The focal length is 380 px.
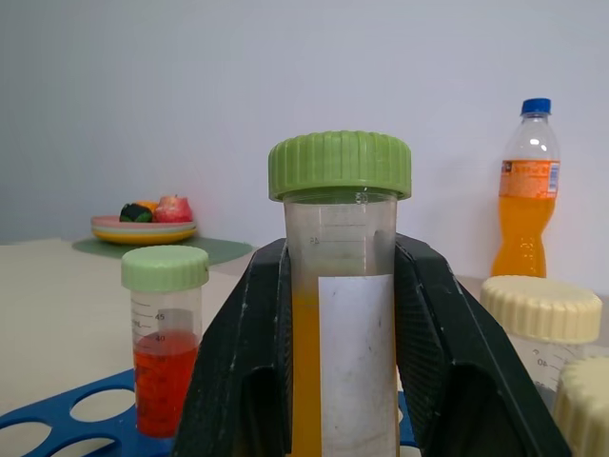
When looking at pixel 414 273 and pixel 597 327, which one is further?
pixel 597 327

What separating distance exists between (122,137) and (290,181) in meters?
0.897

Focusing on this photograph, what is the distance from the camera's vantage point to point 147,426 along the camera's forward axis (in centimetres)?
15.9

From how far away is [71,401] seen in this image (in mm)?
178

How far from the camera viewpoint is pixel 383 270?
8.5 centimetres

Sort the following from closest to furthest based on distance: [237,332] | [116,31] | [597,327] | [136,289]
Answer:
[237,332]
[597,327]
[136,289]
[116,31]

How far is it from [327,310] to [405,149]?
40 millimetres

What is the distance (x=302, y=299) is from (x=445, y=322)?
33 millimetres

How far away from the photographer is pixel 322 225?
83 mm

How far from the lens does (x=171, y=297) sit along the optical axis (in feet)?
0.492

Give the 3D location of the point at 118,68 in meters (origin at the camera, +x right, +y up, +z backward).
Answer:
(-0.407, 0.360, -0.840)

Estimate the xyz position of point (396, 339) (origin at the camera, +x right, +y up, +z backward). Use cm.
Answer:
(2.2, -2.6, -8.6)

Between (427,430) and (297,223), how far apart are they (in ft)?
0.159

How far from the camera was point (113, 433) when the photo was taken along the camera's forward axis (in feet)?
0.520

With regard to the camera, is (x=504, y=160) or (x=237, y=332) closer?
(x=237, y=332)

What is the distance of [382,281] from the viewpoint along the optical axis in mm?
84

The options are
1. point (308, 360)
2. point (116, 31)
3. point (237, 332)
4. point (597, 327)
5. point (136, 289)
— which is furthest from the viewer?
point (116, 31)

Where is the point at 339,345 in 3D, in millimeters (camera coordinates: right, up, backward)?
(9, -25, -81)

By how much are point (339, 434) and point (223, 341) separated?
39 mm

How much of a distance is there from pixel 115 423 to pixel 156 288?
7.1 centimetres

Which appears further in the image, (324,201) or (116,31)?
(116,31)

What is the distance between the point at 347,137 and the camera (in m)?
0.078

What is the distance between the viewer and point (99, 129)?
34.88 inches
